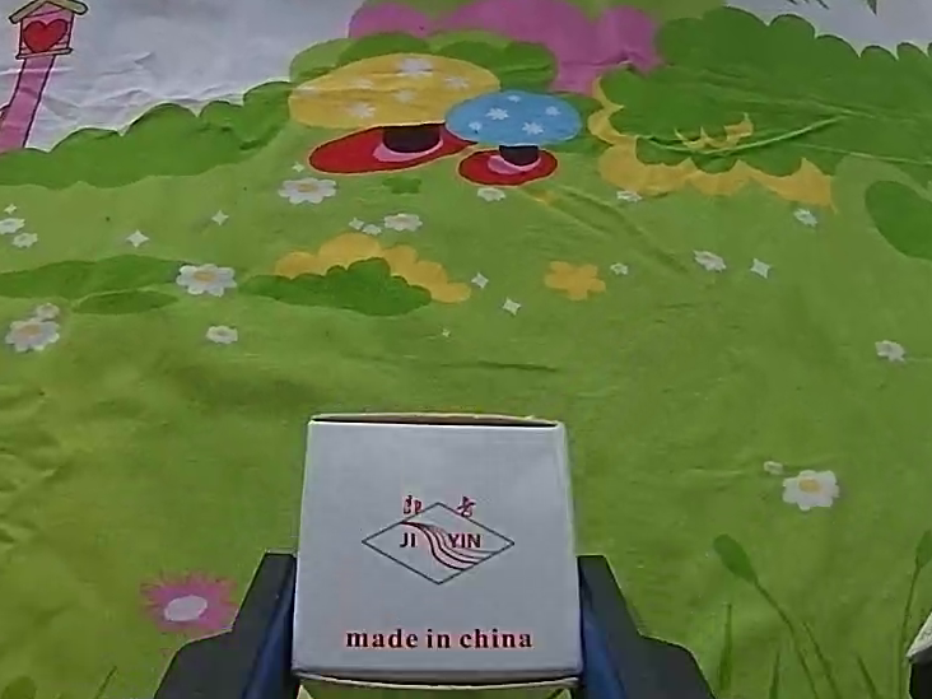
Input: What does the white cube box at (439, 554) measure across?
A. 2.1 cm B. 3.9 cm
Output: B.
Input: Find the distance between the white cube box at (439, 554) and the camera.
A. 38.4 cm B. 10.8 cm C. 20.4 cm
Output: B.
